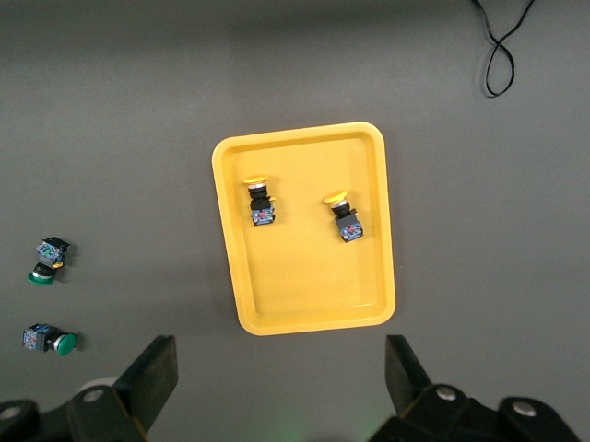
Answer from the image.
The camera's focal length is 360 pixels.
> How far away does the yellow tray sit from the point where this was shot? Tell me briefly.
Roughly 617 mm from the viewpoint.
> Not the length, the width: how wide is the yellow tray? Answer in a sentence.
It measures about 264 mm.
